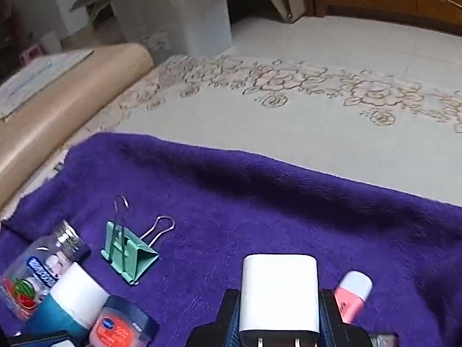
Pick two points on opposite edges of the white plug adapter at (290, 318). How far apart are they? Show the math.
True span ~ 2.6 cm
Edges: (239, 318), (319, 318)
Span in the image = 319 - 239 = 80 px
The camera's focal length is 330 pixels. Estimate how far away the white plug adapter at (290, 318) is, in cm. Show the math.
Distance = focal length * true span / span in the image = 330 * 2.6 / 80 = 10.7 cm
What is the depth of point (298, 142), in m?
0.272
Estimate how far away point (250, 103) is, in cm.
32.2
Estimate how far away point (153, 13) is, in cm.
115.2
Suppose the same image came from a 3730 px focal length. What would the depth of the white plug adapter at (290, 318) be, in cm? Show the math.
Distance = focal length * true span / span in the image = 3730 * 2.6 / 80 = 121.2 cm
